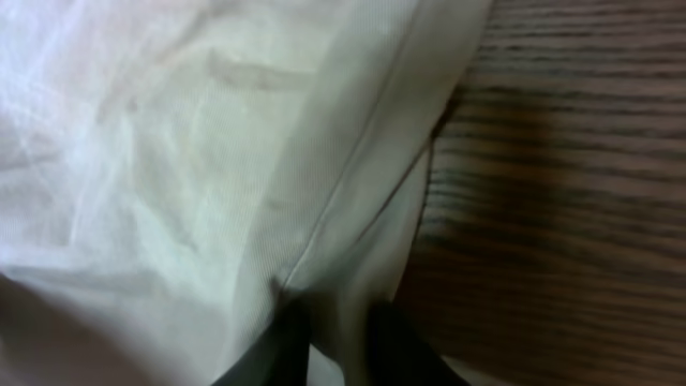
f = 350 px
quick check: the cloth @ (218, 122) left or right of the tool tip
left
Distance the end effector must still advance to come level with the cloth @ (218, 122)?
28 mm
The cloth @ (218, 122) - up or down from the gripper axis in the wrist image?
up
